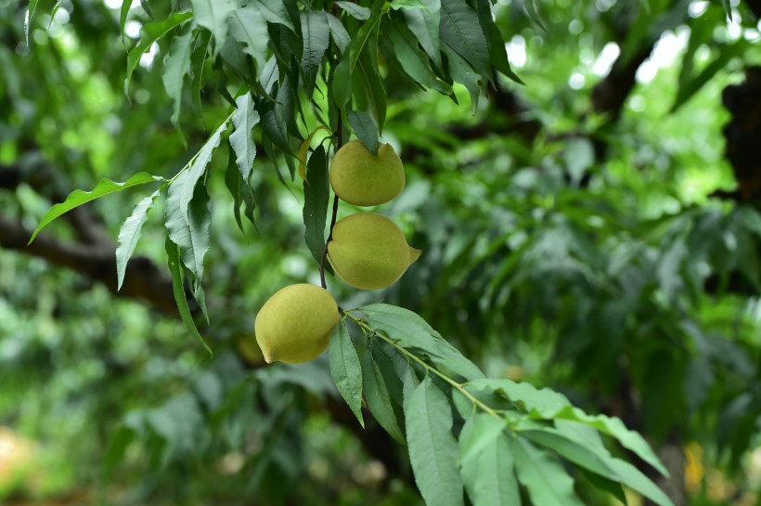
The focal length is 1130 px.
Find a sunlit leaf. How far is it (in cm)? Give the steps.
Location: (92, 196)
Edges: (29, 240), (161, 177)
Span in the image = √((161 - 29)² + (240 - 177)²) = 146 px
Physical span ≈ 10.8 cm
Depth = focal length · physical span / span in the image = 1130 · 10.8 / 146 = 83.6 cm
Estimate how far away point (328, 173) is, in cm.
85.9
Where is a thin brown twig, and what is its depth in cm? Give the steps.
Location: (335, 205)
Edges: (322, 287), (339, 109)
Span in the image = √((339 - 322)² + (287 - 109)²) = 179 px
Physical span ≈ 13.4 cm
Depth = focal length · physical span / span in the image = 1130 · 13.4 / 179 = 84.6 cm
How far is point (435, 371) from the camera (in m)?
0.79
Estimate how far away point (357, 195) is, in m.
0.83
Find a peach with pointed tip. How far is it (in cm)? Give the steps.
Location: (369, 251)
Edges: (330, 240), (410, 264)
Span in the image = √((410 - 330)² + (264 - 240)²) = 84 px
Physical span ≈ 6.2 cm
Depth = focal length · physical span / span in the image = 1130 · 6.2 / 84 = 83.4 cm
